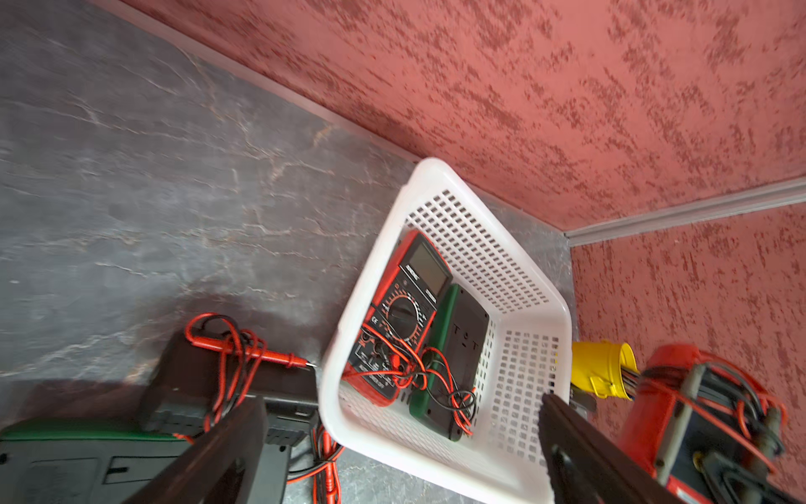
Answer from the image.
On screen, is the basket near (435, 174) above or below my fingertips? Above.
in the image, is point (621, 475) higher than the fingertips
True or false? False.
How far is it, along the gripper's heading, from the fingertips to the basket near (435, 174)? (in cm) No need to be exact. 25 centimeters.
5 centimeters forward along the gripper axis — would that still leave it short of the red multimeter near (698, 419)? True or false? True.
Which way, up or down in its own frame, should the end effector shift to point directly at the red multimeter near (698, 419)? Down.
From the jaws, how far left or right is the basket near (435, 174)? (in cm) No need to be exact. 4 centimeters right.
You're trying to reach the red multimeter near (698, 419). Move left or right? Right.
